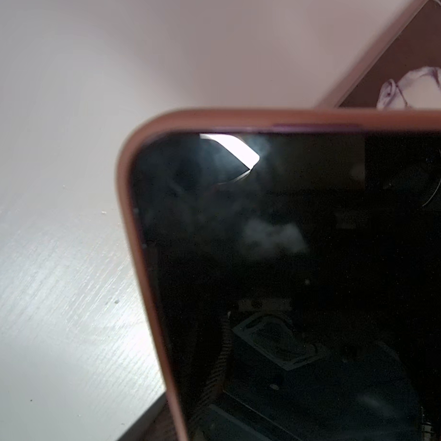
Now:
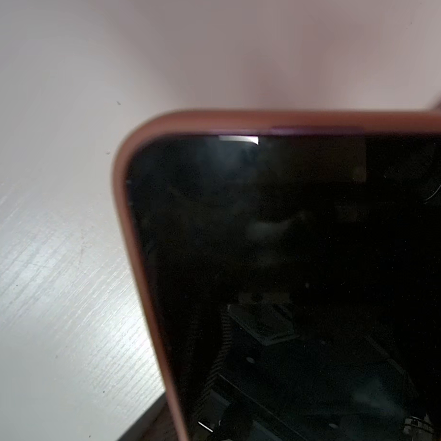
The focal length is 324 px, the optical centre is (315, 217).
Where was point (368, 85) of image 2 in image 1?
[278, 46]
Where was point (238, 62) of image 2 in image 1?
[121, 36]
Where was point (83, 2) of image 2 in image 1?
out of view
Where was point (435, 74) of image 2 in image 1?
[357, 24]
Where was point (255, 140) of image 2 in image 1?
moved
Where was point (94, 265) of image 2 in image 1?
out of view
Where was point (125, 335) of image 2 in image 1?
[43, 339]
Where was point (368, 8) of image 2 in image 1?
out of view
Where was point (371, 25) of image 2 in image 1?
out of view
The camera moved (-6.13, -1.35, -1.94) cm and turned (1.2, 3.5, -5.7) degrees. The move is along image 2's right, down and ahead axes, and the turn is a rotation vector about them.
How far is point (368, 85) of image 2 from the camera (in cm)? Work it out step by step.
In image 1: (278, 46)
Lens distortion: small, but non-square pixels can throw off triangulation
Depth by eye ≈ 22.1 cm
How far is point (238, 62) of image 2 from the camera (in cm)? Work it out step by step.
In image 1: (121, 36)
Lens distortion: small, but non-square pixels can throw off triangulation
Depth by eye ≈ 19.1 cm
